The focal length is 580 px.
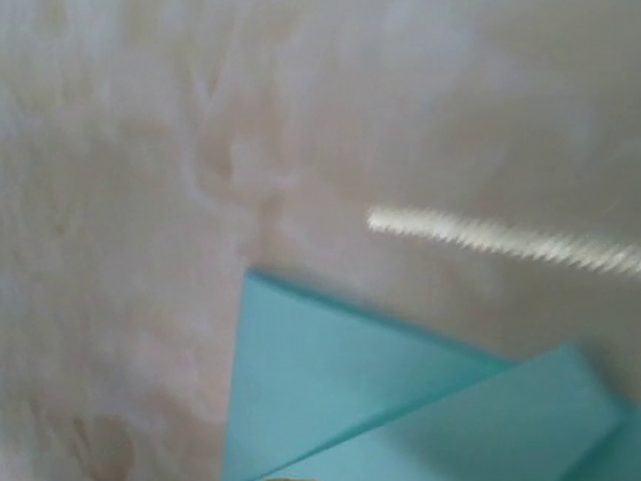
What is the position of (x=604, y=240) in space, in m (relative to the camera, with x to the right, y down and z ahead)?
(0.042, 0.000, 0.088)

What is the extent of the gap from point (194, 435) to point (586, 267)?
4.26 inches

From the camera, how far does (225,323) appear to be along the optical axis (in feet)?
0.465

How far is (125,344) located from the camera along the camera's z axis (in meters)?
0.171

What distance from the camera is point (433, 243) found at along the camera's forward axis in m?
0.106

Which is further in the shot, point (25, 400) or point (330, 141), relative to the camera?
point (25, 400)

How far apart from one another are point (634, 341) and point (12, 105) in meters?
0.212

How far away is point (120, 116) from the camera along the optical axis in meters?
0.167

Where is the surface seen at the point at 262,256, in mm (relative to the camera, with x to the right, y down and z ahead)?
(-13, 4, 133)

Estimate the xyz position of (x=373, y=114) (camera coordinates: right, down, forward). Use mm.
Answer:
(10, -24, 113)

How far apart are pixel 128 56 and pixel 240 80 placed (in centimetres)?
4.7

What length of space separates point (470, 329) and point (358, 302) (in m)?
0.024

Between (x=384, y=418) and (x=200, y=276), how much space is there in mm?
61

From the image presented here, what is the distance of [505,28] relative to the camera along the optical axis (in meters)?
0.097

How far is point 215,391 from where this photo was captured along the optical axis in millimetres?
145

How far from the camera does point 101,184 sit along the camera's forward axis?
0.175 m

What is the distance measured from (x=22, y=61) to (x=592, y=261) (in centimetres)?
19.7

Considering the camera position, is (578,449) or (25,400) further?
(25,400)

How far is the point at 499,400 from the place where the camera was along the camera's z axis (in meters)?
0.099

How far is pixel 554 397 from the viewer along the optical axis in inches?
3.66

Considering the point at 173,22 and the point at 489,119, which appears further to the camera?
the point at 173,22

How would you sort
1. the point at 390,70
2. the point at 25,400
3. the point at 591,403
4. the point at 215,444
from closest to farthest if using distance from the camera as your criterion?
1. the point at 591,403
2. the point at 390,70
3. the point at 215,444
4. the point at 25,400

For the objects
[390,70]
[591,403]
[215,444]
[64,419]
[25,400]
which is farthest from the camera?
[25,400]
